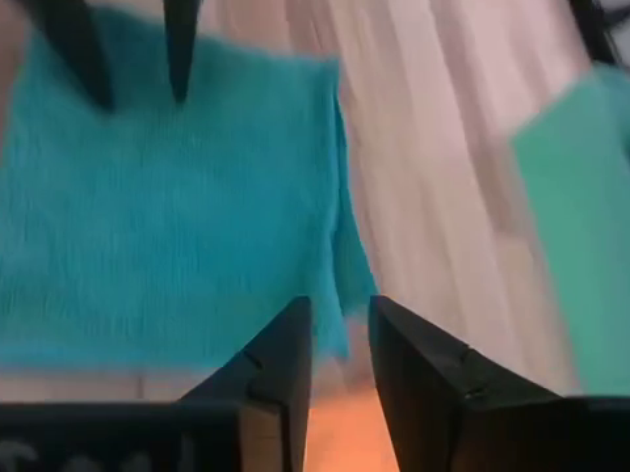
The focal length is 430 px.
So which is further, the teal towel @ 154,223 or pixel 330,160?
I think pixel 330,160.
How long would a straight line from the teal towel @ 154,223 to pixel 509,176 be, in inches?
They're about 10.2 inches apart.
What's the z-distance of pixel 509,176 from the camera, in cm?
It's roughly 32.0 centimeters from the lens.
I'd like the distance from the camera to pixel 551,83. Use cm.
The depth is 40.4 centimeters.
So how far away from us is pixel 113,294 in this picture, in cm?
15.6 centimeters or so.
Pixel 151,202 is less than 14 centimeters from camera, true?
no
